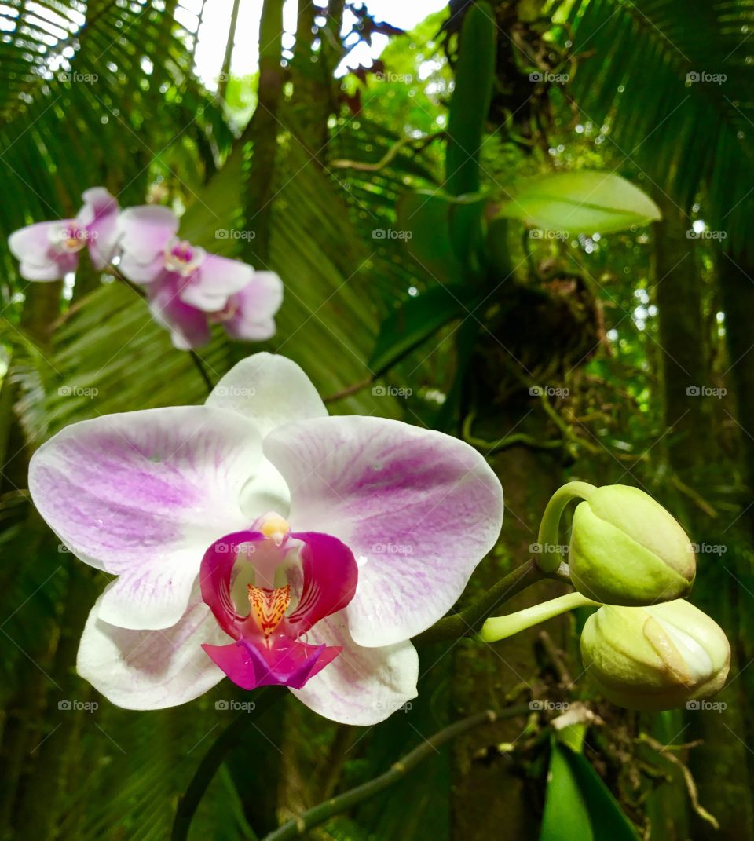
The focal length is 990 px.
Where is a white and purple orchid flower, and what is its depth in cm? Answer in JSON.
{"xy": [265, 542], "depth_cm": 20.6}
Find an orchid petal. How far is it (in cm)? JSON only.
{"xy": [391, 513], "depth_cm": 20.3}
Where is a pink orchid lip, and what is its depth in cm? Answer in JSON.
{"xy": [270, 606], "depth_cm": 20.2}
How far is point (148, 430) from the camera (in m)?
0.19
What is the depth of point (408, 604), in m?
0.20
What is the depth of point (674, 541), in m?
0.17
